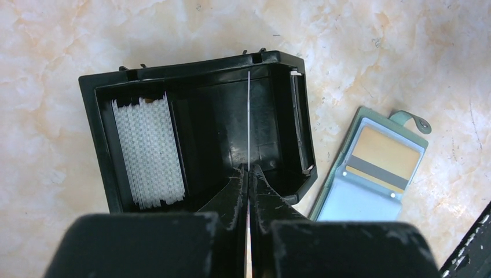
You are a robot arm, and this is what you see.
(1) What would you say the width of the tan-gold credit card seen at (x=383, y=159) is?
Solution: 5.3 cm
